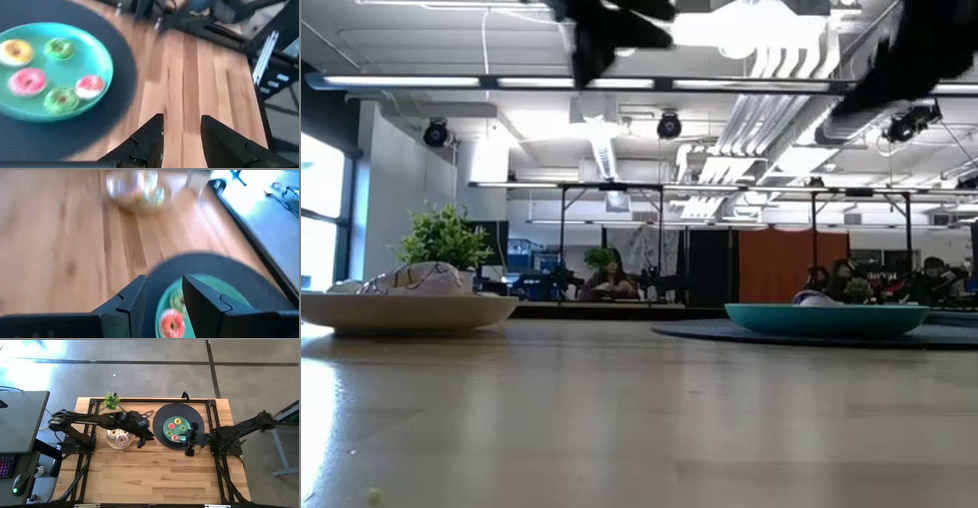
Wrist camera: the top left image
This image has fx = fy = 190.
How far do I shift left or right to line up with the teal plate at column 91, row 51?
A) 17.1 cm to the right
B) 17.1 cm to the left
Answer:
B
